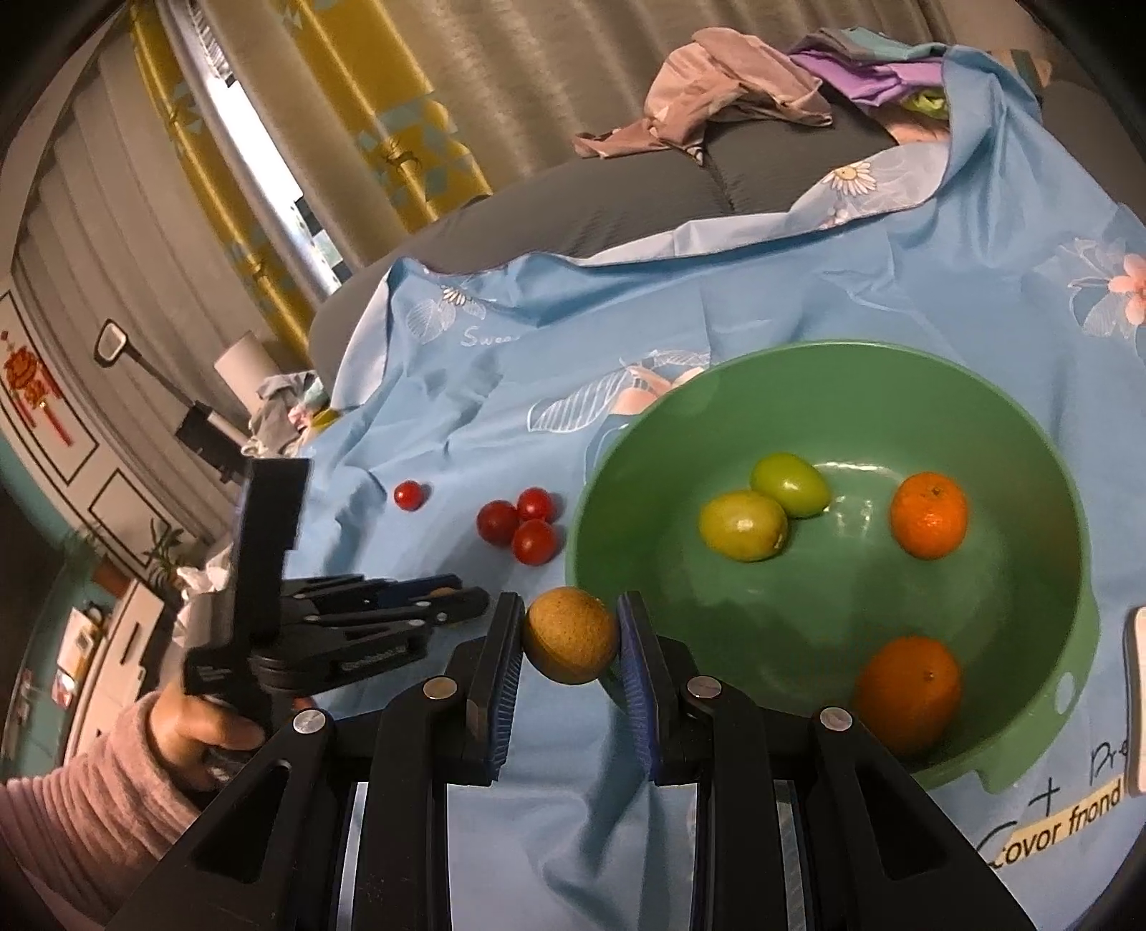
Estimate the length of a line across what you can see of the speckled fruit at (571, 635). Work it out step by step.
Physical size ≈ 2.6 cm
Edge pixels: (571, 586), (571, 685)
Size in the image = 685 - 586 = 99 px
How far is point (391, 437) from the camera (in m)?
0.53
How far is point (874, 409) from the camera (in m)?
0.19
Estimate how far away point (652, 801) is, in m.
0.15
